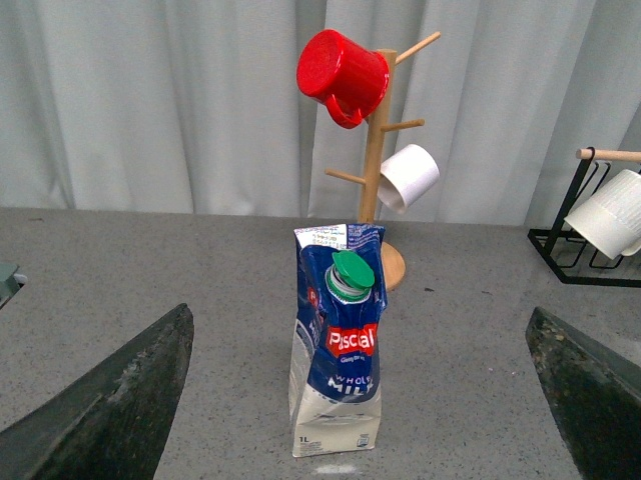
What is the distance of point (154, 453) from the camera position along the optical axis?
0.270 ft

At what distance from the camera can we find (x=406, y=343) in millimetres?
469

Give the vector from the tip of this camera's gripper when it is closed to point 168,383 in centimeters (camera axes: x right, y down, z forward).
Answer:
(-4.3, 1.1, -1.6)

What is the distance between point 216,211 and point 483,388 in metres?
0.491

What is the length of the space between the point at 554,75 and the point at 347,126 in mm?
375

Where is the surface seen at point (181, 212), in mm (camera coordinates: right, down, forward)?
(-240, -58, 689)

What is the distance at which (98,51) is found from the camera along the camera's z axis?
0.545 meters

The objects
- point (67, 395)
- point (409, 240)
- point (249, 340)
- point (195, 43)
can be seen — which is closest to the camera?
point (67, 395)

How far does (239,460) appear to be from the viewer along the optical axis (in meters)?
0.344

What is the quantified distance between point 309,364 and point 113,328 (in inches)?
11.40

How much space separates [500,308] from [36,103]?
28.96 inches

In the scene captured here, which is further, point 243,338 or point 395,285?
point 395,285

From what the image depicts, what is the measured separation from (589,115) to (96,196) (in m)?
0.814

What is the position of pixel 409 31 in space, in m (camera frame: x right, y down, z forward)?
(0.123, -0.299, 0.553)

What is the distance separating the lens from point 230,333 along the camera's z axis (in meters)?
0.466

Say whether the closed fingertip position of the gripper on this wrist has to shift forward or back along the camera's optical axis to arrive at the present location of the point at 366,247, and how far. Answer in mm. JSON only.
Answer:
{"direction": "forward", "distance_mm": 173}

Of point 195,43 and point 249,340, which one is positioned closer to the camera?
point 249,340

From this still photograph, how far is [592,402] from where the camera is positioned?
0.255ft

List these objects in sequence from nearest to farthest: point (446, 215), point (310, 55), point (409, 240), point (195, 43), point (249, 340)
point (310, 55)
point (249, 340)
point (195, 43)
point (409, 240)
point (446, 215)

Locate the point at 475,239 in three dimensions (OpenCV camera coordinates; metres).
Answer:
(0.261, -0.012, 0.675)

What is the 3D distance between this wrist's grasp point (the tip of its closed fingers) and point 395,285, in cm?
45.9

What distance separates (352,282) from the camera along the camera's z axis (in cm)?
25.0

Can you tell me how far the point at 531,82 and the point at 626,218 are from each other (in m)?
0.233

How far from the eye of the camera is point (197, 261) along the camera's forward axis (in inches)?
22.70

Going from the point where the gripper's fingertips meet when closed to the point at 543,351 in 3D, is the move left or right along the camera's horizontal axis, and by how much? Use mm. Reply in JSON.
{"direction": "right", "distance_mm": 42}

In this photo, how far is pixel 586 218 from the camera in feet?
1.775

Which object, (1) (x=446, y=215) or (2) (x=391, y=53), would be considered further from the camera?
(1) (x=446, y=215)
